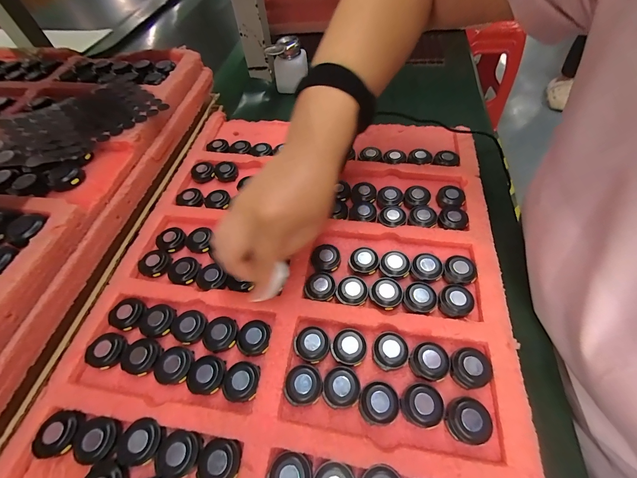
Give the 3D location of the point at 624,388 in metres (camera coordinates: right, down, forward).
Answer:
(0.188, 0.092, 0.174)

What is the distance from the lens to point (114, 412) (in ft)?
0.73

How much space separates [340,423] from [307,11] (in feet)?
2.46

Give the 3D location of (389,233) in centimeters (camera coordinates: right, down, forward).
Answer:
(7.6, -0.6, 30.4)

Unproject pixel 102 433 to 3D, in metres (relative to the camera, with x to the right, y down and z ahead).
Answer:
(-0.163, 0.147, 0.214)

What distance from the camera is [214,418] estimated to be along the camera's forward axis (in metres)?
0.22

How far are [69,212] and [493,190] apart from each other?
48.4 cm

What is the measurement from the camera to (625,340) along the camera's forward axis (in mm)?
175

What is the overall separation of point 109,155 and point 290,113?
29.7cm

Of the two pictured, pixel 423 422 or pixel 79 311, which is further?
pixel 79 311

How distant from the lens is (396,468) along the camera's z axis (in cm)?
19.4

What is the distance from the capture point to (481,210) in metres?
0.31

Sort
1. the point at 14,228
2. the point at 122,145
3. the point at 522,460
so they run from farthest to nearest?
1. the point at 122,145
2. the point at 14,228
3. the point at 522,460

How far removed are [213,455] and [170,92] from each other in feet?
1.29

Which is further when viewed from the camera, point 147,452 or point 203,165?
point 203,165

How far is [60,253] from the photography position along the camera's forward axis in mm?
240

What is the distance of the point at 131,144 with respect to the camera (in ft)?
1.01

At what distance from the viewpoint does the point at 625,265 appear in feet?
0.57

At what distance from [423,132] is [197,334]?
1.254 feet

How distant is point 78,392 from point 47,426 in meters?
0.03

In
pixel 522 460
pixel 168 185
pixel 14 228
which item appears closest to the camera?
pixel 522 460

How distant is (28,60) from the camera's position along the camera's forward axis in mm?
427

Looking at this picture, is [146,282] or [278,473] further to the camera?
[146,282]
